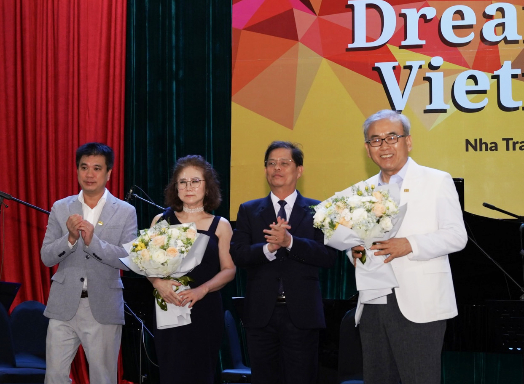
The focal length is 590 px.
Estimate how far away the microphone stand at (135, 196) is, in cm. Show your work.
Edge pixels: (129, 192), (164, 210)
Physical span ~ 35.4 cm
Span in the image = sqrt((164 - 129)**2 + (210 - 192)**2) = 39 px
Distance = focal length * physical span / span in the image = 590 * 35.4 / 39 = 535.5 cm
